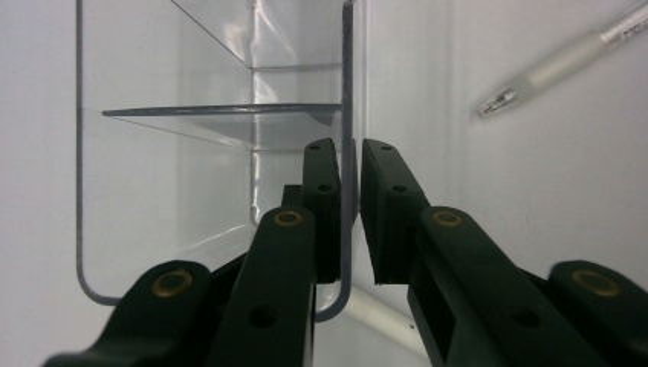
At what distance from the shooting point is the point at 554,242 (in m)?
0.15

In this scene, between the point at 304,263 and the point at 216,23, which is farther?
the point at 216,23

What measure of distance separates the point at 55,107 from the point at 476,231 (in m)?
0.23

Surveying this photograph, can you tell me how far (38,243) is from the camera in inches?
7.88

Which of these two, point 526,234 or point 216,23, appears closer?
point 526,234

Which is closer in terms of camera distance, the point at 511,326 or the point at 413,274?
the point at 511,326

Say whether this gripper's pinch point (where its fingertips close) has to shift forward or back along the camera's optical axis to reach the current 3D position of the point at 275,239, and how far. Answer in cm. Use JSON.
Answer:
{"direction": "back", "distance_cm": 4.0}

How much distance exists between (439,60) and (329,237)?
11.7 cm

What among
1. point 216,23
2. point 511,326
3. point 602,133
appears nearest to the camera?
point 511,326

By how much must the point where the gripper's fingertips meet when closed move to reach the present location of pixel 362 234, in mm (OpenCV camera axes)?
(10, 23, 55)

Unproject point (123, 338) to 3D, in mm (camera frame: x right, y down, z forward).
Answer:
(-30, 23, 50)

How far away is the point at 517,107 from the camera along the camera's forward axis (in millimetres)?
153

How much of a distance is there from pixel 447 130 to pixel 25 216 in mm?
249

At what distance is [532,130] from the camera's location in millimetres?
152

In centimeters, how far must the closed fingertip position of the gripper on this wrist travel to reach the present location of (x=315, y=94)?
7.5

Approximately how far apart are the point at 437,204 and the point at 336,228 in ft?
0.30

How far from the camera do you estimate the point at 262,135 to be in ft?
0.57

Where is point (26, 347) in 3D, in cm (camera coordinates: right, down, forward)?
(-18.4, 10.1, 20.4)

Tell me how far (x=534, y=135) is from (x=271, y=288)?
5.79 inches

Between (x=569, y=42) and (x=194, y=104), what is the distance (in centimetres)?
18.4

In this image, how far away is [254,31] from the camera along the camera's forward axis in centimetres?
17.3

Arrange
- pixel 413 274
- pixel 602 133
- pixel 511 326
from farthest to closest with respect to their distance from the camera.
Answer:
pixel 602 133, pixel 413 274, pixel 511 326

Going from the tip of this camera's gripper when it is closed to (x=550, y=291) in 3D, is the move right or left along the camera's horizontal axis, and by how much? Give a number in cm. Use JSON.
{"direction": "right", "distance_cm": 3.3}

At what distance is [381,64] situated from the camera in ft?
0.53

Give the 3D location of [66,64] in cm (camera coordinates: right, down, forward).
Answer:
(-15.1, -7.0, 19.3)

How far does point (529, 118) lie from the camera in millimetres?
152

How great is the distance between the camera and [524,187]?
0.502 feet
